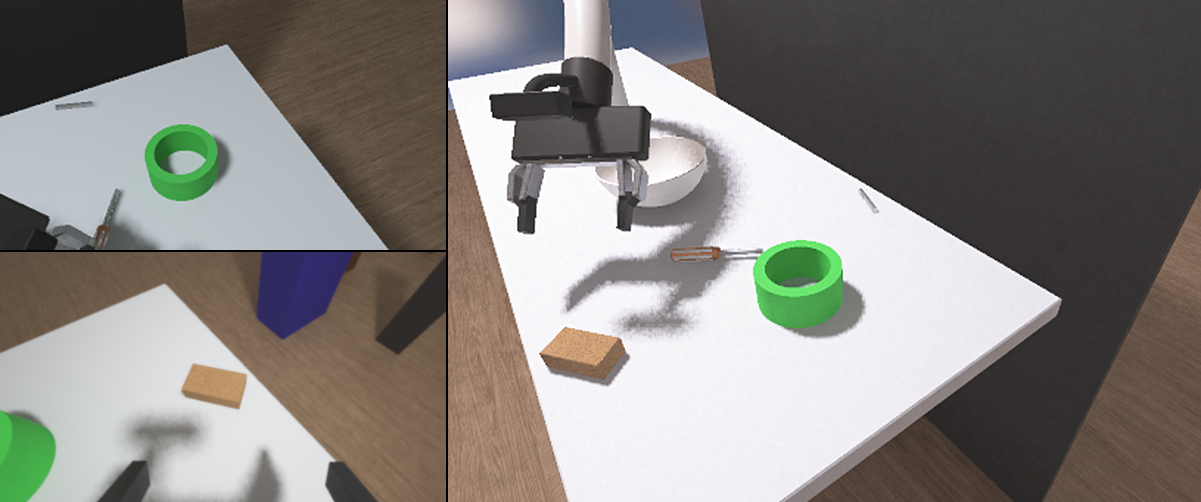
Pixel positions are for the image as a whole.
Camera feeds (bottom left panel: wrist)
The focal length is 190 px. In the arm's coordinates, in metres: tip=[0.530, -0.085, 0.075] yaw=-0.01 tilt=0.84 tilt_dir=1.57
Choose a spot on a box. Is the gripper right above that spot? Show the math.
Box: pixel (215, 386)
Going straight down, the gripper lands at: (239, 483)
Error right in the picture ≈ -0.026 m
Error up in the picture ≈ 0.101 m
Picture right, in the arm's axes = (cos(yaw), sin(yaw)) = (cos(-0.01), sin(-0.01)) = (1.000, -0.010)
Picture up, in the arm's axes = (-sin(yaw), cos(yaw)) = (0.010, 1.000)
Move = error right × picture right + error up × picture up = -0.026 × (1.000, -0.010) + 0.101 × (0.010, 1.000) = (-0.025, 0.101) m
New position = tip + move = (0.530, -0.085) + (-0.025, 0.101) = (0.505, 0.016) m
Distance to move = √((-0.025)² + 0.101²) = 0.104 m
Lined up (within 0.02 m)? 0.104 ≥ 0.02, so no
